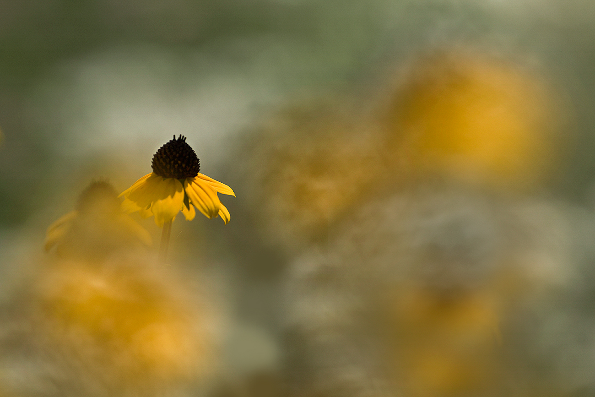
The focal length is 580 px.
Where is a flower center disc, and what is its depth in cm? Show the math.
Position in the image: (176, 160)
Opposite edges: (153, 159), (199, 161)
Size in the image = sqrt((199 - 153)^2 + (161 - 159)^2) = 46 px
Physical size: about 1.7 cm
Distance from the camera = focal length * physical size / size in the image = 580 * 1.7 / 46 = 21.4 cm
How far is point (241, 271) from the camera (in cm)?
21.0
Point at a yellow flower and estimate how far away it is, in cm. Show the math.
Position in the image: (175, 187)
Opposite edges: (122, 192), (232, 191)
Size in the image = sqrt((232 - 122)^2 + (192 - 191)^2) = 110 px
Physical size: about 4.0 cm
Distance from the camera = focal length * physical size / size in the image = 580 * 4.0 / 110 = 21.1 cm
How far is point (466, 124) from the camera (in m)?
0.212
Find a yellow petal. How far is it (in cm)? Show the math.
Position in the image: (167, 200)
Opposite edges: (159, 226), (173, 178)
Size in the image = sqrt((173 - 159)^2 + (226 - 178)^2) = 50 px
Physical size: about 1.7 cm
Distance from the camera = focal length * physical size / size in the image = 580 * 1.7 / 50 = 19.7 cm
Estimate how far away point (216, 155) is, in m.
0.272
